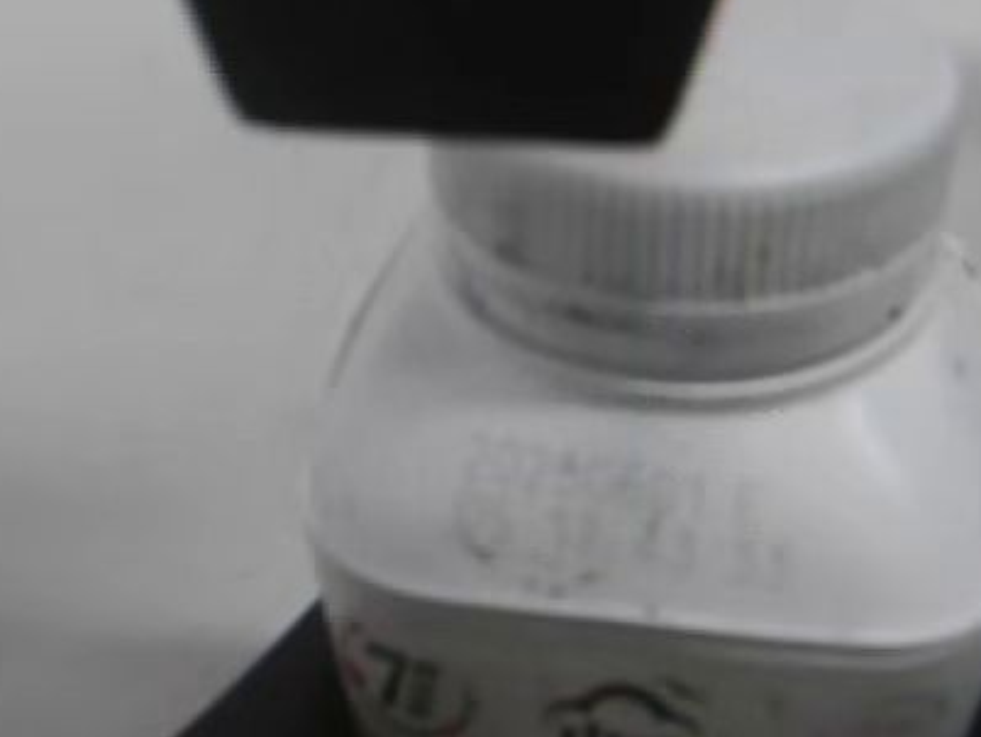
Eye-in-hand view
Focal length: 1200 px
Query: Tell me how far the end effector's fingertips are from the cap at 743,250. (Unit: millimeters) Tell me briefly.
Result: Measured at the fingertips, my distance to the cap at 743,250 is 62 millimeters.
